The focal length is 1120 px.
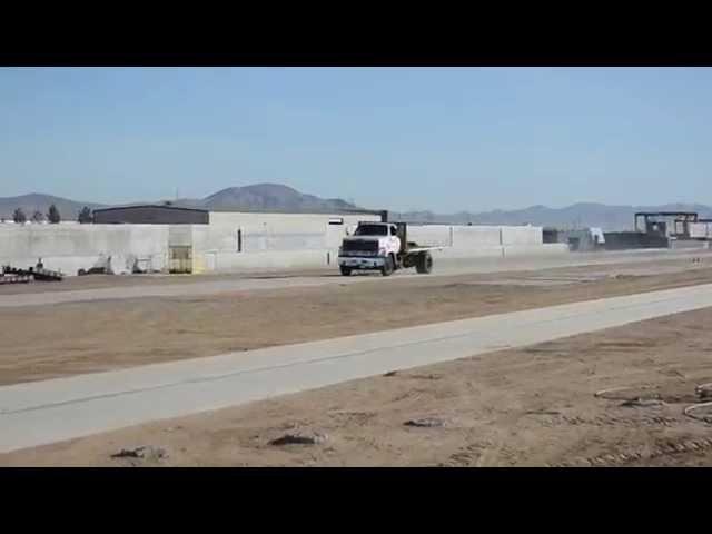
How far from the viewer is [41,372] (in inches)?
713

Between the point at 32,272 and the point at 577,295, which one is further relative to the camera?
the point at 32,272

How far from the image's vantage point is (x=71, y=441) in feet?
38.9

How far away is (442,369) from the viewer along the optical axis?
17969 mm

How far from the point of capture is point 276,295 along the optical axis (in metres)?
37.9

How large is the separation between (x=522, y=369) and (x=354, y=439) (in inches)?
259

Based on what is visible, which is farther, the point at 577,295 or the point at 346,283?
the point at 346,283

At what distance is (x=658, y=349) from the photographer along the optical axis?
21406 mm

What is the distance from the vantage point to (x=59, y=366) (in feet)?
61.8

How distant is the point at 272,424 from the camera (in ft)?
42.8

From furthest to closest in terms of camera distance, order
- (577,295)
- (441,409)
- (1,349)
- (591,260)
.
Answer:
(591,260) > (577,295) > (1,349) > (441,409)

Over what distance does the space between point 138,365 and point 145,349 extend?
2.69 metres

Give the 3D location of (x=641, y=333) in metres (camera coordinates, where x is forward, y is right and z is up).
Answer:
(24.50, 6.25, -1.45)

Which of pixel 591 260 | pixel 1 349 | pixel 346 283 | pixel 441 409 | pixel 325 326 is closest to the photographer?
pixel 441 409

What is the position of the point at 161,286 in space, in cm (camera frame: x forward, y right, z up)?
(4394, -762, -76)

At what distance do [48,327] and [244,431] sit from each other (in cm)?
1502

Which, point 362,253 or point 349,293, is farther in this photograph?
point 362,253

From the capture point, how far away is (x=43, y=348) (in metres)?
21.9

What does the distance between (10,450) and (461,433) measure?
4827 mm

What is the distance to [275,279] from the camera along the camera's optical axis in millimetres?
49156

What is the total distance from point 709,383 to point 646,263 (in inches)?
2356

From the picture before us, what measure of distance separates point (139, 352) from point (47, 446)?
9.49 meters

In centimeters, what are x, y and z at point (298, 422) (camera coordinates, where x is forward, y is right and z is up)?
(1318, -67, -183)
